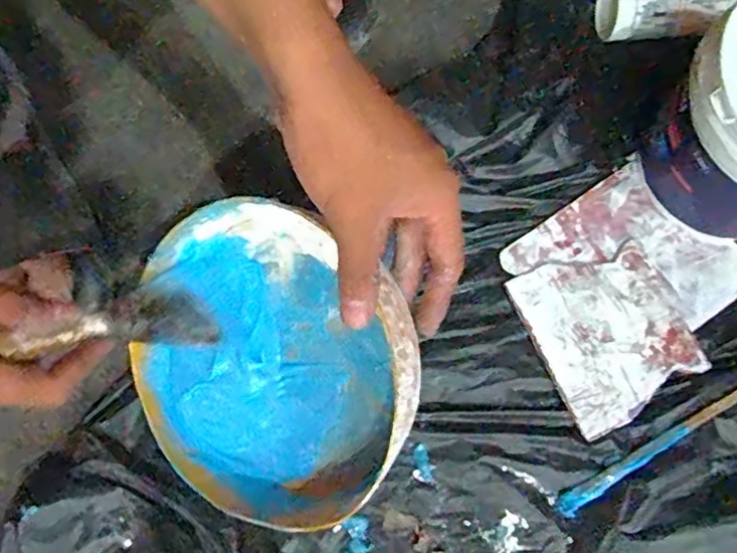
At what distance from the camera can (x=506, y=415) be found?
44.9cm

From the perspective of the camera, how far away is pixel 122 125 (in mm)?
510

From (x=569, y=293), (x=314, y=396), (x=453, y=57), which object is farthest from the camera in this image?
(x=453, y=57)

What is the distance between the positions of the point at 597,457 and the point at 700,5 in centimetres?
34.7

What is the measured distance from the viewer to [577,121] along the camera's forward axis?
0.496 m

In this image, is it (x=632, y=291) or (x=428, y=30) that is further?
(x=428, y=30)

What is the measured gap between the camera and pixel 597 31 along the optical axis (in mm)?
518

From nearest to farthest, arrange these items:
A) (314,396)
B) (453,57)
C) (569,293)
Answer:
(314,396) → (569,293) → (453,57)

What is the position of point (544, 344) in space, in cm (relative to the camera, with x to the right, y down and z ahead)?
(12.8, 4.9, 45.9)

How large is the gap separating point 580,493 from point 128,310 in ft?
1.059

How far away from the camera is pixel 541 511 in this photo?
1.418ft

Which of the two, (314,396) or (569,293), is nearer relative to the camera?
(314,396)

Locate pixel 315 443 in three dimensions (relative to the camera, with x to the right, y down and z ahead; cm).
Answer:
(-3.5, 10.9, 40.8)

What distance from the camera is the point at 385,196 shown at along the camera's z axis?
289mm

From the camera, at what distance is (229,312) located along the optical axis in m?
0.421

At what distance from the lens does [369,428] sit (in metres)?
0.394

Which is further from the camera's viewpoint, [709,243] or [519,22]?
[519,22]

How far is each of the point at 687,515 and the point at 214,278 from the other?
358 millimetres

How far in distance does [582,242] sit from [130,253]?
0.345 meters

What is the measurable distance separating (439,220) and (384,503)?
0.221 metres

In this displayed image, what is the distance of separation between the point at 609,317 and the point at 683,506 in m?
0.136

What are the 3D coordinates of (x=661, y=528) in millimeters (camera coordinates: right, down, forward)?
(197, 170, 427)

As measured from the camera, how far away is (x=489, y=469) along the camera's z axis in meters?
0.441
